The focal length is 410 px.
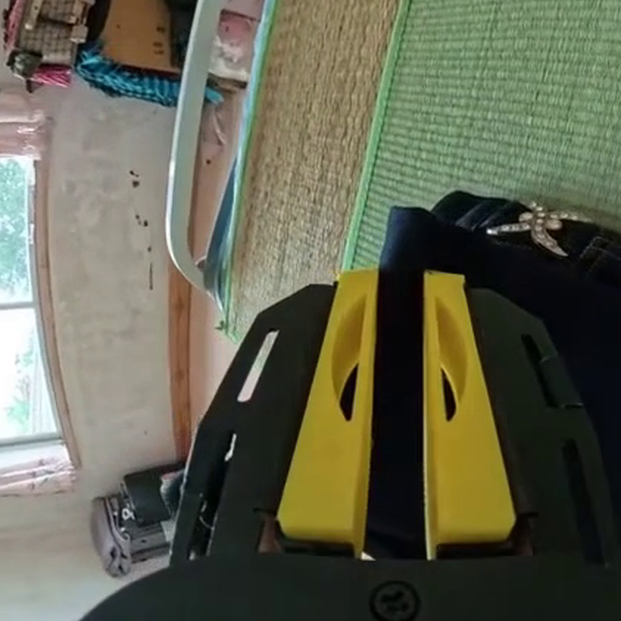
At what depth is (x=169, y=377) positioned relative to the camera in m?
3.300

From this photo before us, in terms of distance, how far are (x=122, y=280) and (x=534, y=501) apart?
10.094 feet

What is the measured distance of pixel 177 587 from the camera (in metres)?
0.050

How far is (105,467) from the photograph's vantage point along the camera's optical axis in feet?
10.915

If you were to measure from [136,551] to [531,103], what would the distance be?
4.144 metres

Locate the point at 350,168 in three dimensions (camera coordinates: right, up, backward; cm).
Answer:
(3.5, 13.2, -36.9)

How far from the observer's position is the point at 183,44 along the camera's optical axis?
1.599 meters

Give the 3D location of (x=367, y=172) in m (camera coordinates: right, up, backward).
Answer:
(0.048, 0.122, -0.351)

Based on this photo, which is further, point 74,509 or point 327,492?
point 74,509

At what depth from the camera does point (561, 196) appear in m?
0.202

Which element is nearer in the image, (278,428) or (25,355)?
(278,428)

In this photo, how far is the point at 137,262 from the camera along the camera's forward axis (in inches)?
110.29

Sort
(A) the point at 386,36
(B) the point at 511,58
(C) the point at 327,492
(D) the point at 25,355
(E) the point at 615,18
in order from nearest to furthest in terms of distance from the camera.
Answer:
(C) the point at 327,492, (E) the point at 615,18, (B) the point at 511,58, (A) the point at 386,36, (D) the point at 25,355

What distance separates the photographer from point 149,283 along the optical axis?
290.9 centimetres

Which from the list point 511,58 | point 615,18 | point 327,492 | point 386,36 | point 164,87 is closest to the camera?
point 327,492

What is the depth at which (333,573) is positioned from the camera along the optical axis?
0.050 metres

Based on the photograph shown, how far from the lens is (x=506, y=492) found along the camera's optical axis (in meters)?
0.061

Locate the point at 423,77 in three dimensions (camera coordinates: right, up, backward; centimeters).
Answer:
(8.2, 18.2, -28.2)

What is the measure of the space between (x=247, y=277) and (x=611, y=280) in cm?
47.9

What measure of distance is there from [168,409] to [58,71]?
8.761ft

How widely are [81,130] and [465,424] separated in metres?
2.823

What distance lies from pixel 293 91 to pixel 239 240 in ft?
0.741

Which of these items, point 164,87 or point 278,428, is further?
point 164,87
